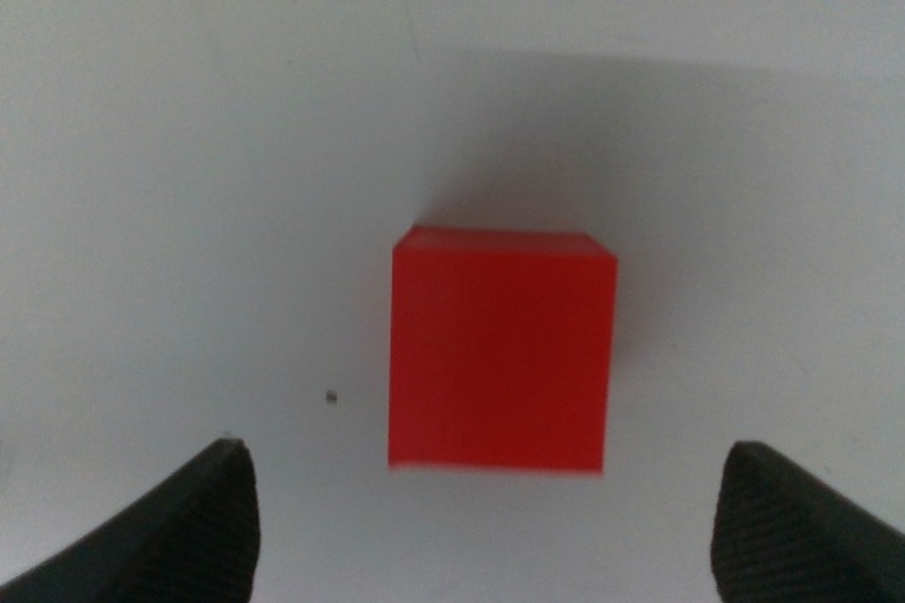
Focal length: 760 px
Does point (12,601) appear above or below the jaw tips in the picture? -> below
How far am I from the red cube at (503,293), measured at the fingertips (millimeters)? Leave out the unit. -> 59
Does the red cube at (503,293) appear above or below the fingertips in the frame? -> above
